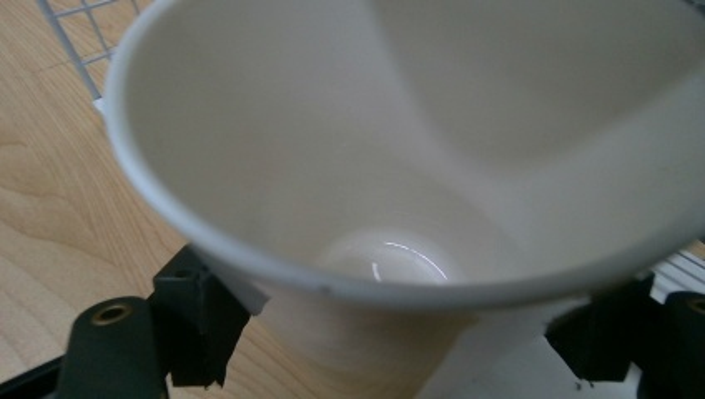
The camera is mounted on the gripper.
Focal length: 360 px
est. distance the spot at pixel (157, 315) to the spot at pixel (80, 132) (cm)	20.8
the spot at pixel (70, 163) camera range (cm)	20.3
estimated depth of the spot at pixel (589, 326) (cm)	6.8
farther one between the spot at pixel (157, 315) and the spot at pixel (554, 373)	spot at pixel (554, 373)
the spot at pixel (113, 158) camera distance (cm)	20.8
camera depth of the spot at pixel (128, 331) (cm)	5.9
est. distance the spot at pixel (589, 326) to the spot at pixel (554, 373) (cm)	8.6
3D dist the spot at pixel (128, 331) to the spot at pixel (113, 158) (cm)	18.6
